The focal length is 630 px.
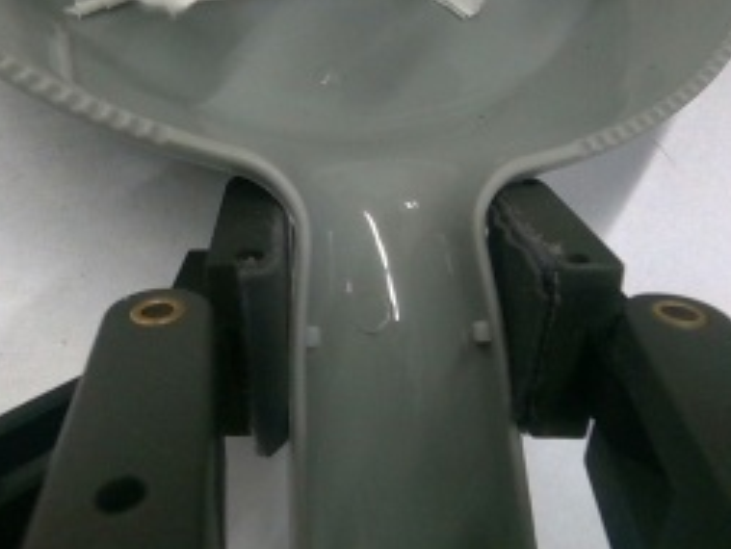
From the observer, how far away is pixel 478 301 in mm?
90

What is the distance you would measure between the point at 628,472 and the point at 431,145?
63 mm

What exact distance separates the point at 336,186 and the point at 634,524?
0.06 meters

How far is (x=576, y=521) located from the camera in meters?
0.12

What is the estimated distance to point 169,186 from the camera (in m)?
0.11

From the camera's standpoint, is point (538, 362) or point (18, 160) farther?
point (18, 160)

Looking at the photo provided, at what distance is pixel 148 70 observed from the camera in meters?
0.11

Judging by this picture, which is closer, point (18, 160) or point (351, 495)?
point (351, 495)

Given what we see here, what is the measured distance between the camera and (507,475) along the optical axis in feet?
0.27

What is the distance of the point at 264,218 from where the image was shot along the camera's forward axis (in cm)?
8.9

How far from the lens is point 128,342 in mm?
69

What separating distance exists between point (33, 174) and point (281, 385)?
0.211 feet

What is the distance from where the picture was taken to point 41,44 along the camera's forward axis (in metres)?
0.10

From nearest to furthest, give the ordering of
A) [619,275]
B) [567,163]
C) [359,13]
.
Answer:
1. [619,275]
2. [567,163]
3. [359,13]

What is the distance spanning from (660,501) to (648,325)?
0.02 meters

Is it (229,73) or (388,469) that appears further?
(229,73)

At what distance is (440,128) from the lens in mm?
119

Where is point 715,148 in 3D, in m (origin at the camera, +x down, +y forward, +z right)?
(-0.029, 0.145, 0.079)

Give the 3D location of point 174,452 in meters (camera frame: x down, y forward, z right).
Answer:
(0.016, 0.055, -0.017)

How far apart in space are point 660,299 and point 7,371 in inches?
3.99

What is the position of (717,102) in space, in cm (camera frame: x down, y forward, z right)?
(-4.0, 14.8, 8.1)

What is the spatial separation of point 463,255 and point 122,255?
0.199ft

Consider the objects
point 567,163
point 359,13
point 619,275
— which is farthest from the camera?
point 359,13
